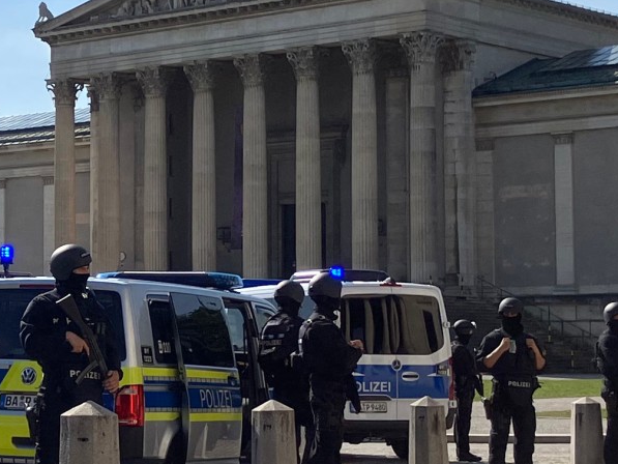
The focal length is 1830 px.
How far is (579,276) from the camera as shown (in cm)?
5807

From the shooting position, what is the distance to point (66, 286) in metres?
12.3

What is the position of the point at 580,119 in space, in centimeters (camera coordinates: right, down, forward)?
(849, -352, 5773)

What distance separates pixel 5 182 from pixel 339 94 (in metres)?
15.7

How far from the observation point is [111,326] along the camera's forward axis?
12583mm

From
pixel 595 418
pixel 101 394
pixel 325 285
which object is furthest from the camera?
pixel 595 418

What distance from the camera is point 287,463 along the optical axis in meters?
14.4

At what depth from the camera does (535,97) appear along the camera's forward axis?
191ft

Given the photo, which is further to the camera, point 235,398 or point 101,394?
point 235,398

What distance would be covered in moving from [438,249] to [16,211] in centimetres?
2077

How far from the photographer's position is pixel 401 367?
23.4 m

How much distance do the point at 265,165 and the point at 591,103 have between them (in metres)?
11.6

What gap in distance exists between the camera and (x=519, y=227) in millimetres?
59323

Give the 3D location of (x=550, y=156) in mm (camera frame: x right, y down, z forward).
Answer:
(7684, -2393, 58701)

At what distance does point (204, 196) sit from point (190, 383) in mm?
48394

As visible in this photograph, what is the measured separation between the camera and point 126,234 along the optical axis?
67.0 meters

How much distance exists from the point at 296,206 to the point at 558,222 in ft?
29.8

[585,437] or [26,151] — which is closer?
[585,437]

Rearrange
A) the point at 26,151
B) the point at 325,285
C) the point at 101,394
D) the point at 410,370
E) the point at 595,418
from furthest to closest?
1. the point at 26,151
2. the point at 410,370
3. the point at 595,418
4. the point at 325,285
5. the point at 101,394

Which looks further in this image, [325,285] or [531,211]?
[531,211]

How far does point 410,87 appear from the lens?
6023 cm

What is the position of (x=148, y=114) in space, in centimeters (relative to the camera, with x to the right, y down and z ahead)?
(-573, -420, 6527)

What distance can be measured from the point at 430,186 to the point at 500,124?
3392mm
